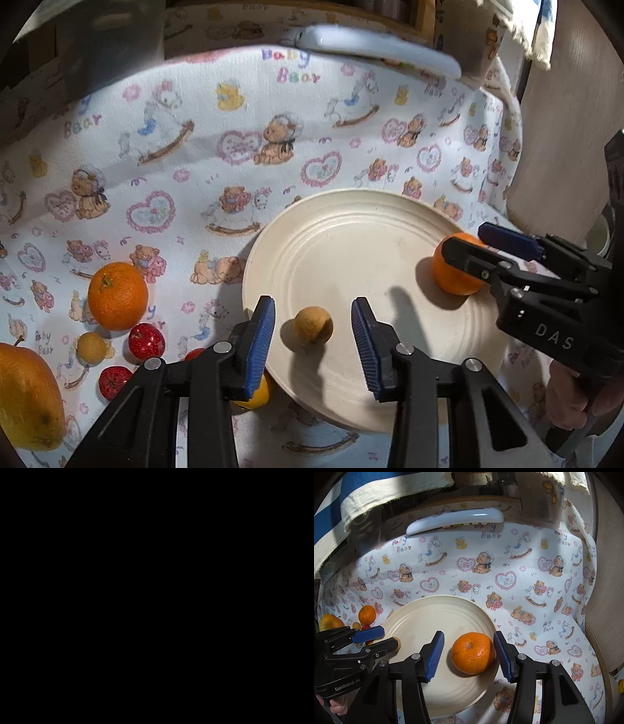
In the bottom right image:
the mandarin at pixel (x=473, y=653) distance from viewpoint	0.11m.
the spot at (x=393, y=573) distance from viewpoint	0.18m.
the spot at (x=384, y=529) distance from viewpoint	0.21m.
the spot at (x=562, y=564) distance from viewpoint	0.15m.
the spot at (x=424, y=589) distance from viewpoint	0.21m.
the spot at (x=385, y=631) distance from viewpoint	0.17m.
